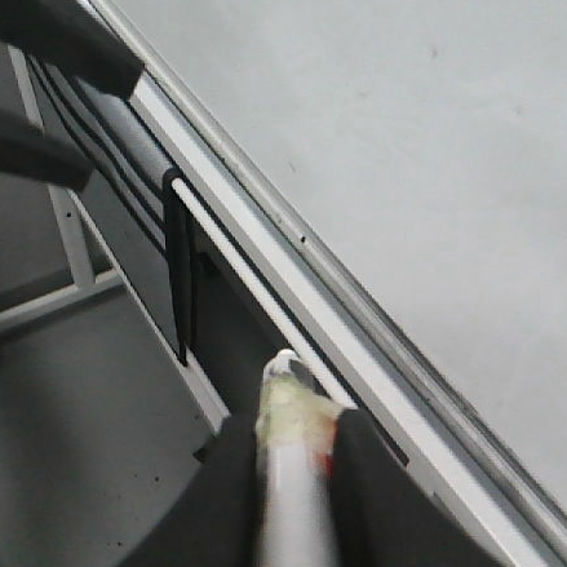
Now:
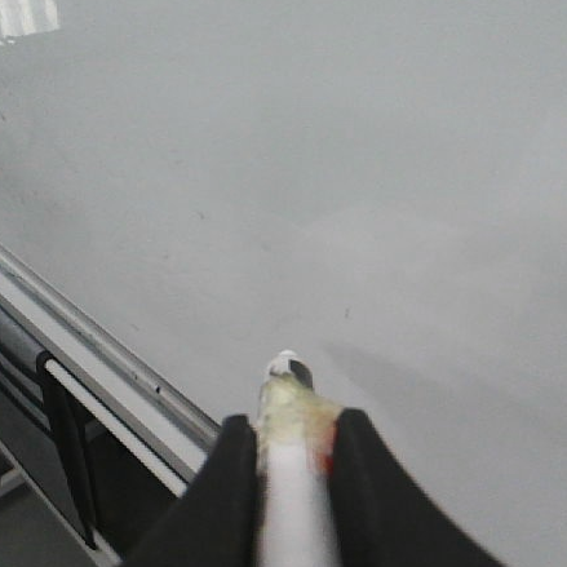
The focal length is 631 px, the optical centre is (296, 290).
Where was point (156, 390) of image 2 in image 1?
[301, 239]
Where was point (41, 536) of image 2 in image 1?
[126, 335]
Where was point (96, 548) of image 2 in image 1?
[187, 365]
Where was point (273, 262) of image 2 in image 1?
[522, 127]
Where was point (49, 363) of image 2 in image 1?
[177, 181]
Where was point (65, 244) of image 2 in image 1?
[229, 56]
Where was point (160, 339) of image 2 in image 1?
[323, 186]
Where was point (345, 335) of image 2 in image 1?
out of view
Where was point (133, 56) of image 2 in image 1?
out of view
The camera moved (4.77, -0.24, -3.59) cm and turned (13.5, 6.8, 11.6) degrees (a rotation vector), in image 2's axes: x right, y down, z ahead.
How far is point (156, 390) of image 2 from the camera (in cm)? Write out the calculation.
Same point in image 1: (301, 239)
Lens distortion: small
Corrected for the turn = (301, 239) rotated by (-13.5, -6.8, -11.6) degrees = (230, 396)
Disparity in x = 230 − 156 = 74 px
Pixels from centre = 230 − 296 = -66 px
Depth = (focal length × move right − pixels from centre × move ahead) ÷ disparity = (631 × 4.77 − (-66) × (-3.59)) ÷ 74 = (3009.87 − 236.94) ÷ 74 = 2772.93 ÷ 74 = 37.5 cm
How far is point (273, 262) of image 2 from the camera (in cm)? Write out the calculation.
Same point in image 1: (522, 127)
Lens distortion: small
Corrected for the turn = (522, 127) rotated by (-13.5, -6.8, -11.6) degrees = (414, 249)
Disparity in x = 414 − 273 = 141 px
Pixels from centre = 414 − 296 = 118 px
Depth = (focal length × move right − pixels from centre × move ahead) ÷ disparity = (631 × 4.77 − 118 × (-3.59)) ÷ 141 = (3009.87 − (-423.62)) ÷ 141 = 3433.49 ÷ 141 = 24.4 cm
